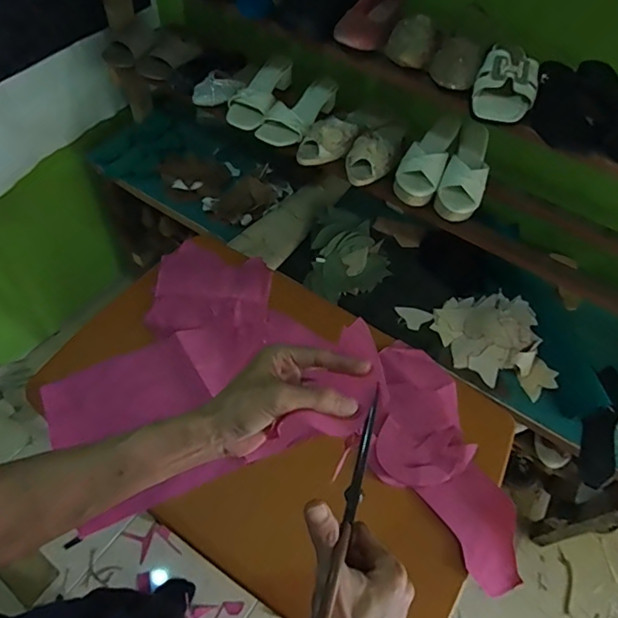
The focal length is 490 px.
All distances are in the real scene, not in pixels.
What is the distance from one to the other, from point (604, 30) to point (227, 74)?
31.38 inches

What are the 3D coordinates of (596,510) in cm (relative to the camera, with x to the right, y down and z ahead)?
(70.2, 49.0, 123.8)

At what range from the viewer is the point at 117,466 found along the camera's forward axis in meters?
0.406

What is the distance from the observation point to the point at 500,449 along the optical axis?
35.27 inches

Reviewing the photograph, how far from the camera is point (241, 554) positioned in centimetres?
76.2

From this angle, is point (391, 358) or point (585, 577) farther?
point (585, 577)

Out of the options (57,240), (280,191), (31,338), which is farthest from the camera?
(31,338)

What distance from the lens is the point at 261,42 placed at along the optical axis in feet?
3.922

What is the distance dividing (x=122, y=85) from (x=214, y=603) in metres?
1.465

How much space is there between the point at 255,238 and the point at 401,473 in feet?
2.018

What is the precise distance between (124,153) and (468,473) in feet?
3.835

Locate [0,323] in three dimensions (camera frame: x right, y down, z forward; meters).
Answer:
(-0.945, 0.044, 1.461)

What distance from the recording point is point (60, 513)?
0.398 m

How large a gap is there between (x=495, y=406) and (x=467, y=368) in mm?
150

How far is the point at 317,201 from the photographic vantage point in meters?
1.137

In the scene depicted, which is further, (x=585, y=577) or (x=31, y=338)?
(x=31, y=338)

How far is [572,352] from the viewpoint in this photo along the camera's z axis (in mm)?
1078

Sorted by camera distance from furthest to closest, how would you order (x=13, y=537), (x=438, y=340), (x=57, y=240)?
(x=57, y=240), (x=438, y=340), (x=13, y=537)

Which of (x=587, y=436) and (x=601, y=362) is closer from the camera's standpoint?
(x=587, y=436)

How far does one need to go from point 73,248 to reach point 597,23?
145.9 cm

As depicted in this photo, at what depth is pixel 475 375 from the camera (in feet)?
3.477

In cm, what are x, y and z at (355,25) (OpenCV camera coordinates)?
(7.8, -47.3, 78.8)

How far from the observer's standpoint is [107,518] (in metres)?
0.752
